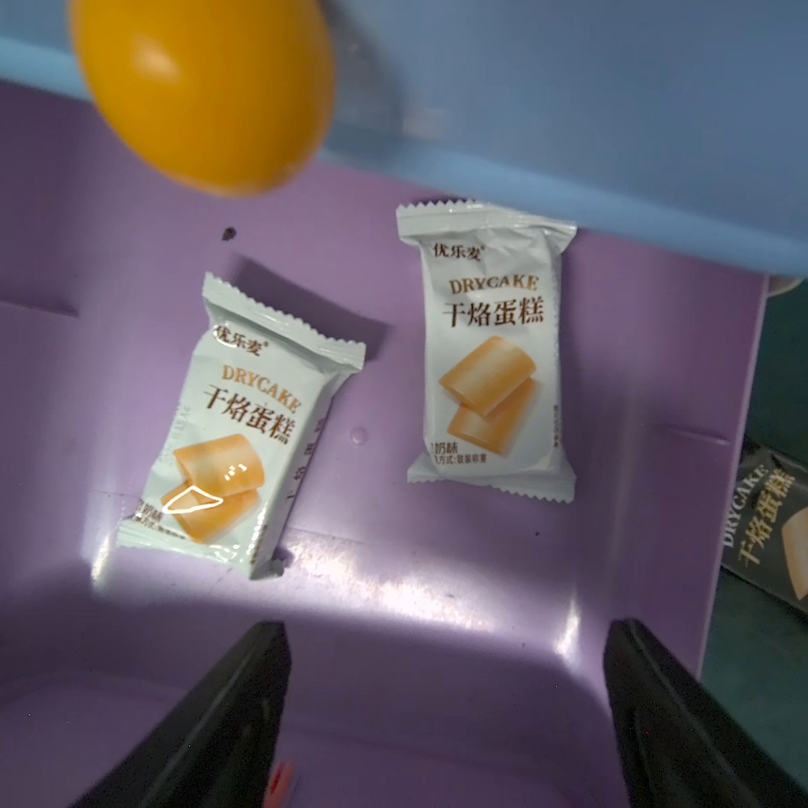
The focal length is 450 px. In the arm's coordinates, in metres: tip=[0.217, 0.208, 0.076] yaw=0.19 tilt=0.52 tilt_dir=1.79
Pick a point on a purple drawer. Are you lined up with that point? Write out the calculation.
Purple drawer: at (447, 596)
Spot straight below the gripper: (443, 564)
Offset right in the picture: about 0.001 m
Offset up in the picture: about -0.010 m
Picture right, in the arm's axes = (cos(yaw), sin(yaw)) = (cos(0.19), sin(0.19)) = (0.982, 0.189)
Picture up, in the arm's axes = (-sin(yaw), cos(yaw)) = (-0.189, 0.982)
Move = offset right * picture right + offset up * picture up = 0.001 * (0.982, 0.189) + (-0.010) * (-0.189, 0.982) = (0.003, -0.010) m
Target = tip + move = (0.217, 0.208) + (0.003, -0.010) = (0.220, 0.198) m
Length of the move = sqrt(0.003^2 + (-0.010)^2) = 0.010 m
Lined up (within 0.02 m)? 0.010 < 0.02, so yes
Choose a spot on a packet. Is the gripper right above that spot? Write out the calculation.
Packet: at (268, 372)
Spot straight below the gripper: (443, 564)
Offset right in the picture: about -0.057 m
Offset up in the picture: about 0.062 m
Picture right, in the arm's axes = (cos(yaw), sin(yaw)) = (cos(0.19), sin(0.19)) = (0.982, 0.189)
Picture up, in the arm's axes = (-sin(yaw), cos(yaw)) = (-0.189, 0.982)
Move = offset right * picture right + offset up * picture up = -0.057 * (0.982, 0.189) + 0.062 * (-0.189, 0.982) = (-0.068, 0.050) m
Target = tip + move = (0.217, 0.208) + (-0.068, 0.050) = (0.149, 0.258) m
Length of the move = sqrt((-0.068)^2 + 0.050^2) = 0.084 m
Lined up (within 0.02 m)? 0.084 >= 0.02, so no
